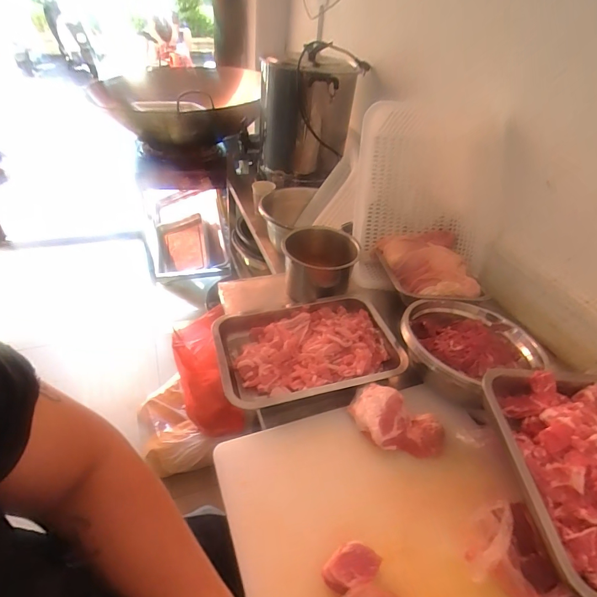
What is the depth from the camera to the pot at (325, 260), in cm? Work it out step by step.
Opposite edges: (313, 226), (313, 301)
Physical size parallel to the image plane ≈ 15.8 cm
Size in pixels = 301 − 226 = 75 px
Focal length ≈ 390 px
Depth = focal length × physical size ÷ size in pixels = 390 × 15.8 ÷ 75 = 82.2 cm
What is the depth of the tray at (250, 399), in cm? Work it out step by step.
Opposite edges: (222, 382), (405, 350)
Physical size parallel to the image plane ≈ 32.8 cm
Size in pixels = √((405 − 222)² + (382 − 350)²) = 186 px
Depth = focal length × physical size ÷ size in pixels = 390 × 32.8 ÷ 186 = 68.8 cm
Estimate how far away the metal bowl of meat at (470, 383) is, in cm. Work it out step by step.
Opposite edges: (408, 355), (547, 355)
Physical size parallel to the image plane ≈ 24.1 cm
Size in pixels = 547 − 408 = 139 px
Depth = focal length × physical size ÷ size in pixels = 390 × 24.1 ÷ 139 = 67.6 cm
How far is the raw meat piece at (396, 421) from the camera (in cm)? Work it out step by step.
Opposite edges: (356, 394), (437, 454)
Physical size parallel to the image plane ≈ 14.7 cm
Size in pixels = √((437 − 356)² + (454 − 394)²) = 101 px
Depth = focal length × physical size ÷ size in pixels = 390 × 14.7 ÷ 101 = 56.8 cm
